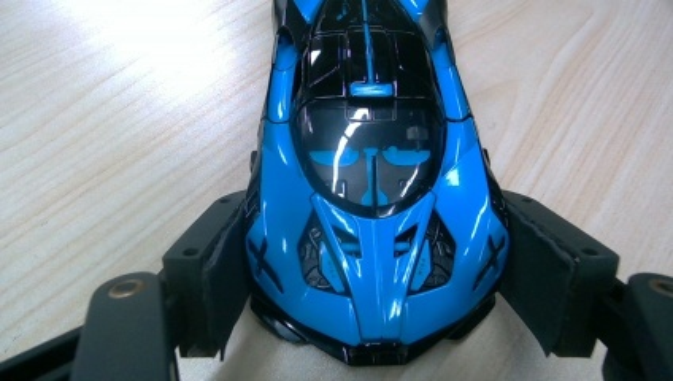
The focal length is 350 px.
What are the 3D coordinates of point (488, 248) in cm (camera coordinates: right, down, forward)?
(3.4, 1.3, 7.7)

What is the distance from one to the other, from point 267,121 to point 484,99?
9.5 centimetres

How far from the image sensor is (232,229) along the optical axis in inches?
2.96

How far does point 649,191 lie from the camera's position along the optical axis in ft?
0.388

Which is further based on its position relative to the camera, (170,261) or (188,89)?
(188,89)

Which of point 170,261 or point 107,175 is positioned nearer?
point 170,261

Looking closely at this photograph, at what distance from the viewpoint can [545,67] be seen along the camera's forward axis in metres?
0.150

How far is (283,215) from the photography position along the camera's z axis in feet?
0.257

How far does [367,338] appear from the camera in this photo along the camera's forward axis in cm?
7.1

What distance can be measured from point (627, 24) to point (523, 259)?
16.3cm

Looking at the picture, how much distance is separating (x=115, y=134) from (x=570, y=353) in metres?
0.155

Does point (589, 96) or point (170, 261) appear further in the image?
point (589, 96)

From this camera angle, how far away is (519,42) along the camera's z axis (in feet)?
0.519

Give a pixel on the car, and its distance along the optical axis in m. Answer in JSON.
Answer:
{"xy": [372, 238], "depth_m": 0.076}

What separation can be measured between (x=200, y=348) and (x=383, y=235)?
0.141 feet

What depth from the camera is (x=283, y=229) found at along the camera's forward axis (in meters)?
0.077

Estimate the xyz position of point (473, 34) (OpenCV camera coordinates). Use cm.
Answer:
(6.4, -7.4, 16.1)

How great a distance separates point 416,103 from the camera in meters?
0.085
